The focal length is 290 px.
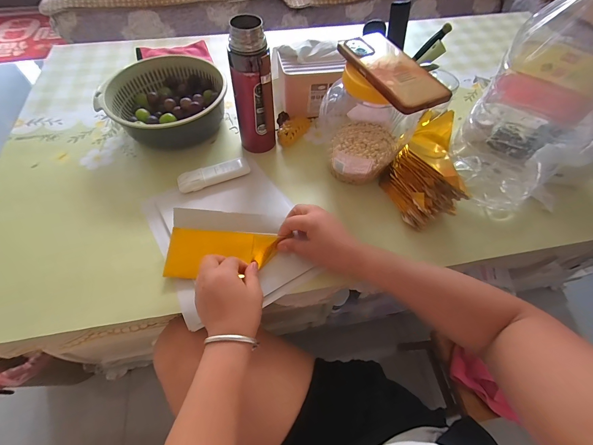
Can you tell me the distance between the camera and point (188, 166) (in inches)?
21.67

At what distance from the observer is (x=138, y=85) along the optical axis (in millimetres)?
601

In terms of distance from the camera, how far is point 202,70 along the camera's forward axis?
615 mm

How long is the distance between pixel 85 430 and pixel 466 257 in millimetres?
966

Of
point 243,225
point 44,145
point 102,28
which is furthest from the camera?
point 102,28

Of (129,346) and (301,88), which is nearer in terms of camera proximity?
(301,88)

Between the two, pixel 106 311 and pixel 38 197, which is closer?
pixel 106 311

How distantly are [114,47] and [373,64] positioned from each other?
71.7 cm

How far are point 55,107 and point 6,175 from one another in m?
0.199

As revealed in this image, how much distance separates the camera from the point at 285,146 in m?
0.570

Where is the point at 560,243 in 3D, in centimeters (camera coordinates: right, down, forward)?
(44.8, 3.5, 48.7)

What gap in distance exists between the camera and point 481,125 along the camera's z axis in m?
0.557

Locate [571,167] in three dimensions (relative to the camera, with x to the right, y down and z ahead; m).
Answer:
(0.481, -0.096, 0.501)

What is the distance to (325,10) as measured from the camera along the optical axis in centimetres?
117.2

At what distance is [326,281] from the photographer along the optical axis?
1.345 ft

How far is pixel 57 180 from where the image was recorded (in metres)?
0.514

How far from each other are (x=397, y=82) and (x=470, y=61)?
61.2 cm

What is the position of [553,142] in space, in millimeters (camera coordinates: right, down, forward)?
(431, -135, 480)

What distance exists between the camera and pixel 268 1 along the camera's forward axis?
111.3cm

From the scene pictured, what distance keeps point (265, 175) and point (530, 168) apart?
478mm

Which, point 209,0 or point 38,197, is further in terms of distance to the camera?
point 209,0

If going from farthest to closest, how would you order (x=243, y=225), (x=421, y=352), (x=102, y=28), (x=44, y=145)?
(x=102, y=28) → (x=421, y=352) → (x=44, y=145) → (x=243, y=225)

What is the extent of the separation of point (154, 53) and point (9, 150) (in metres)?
0.386
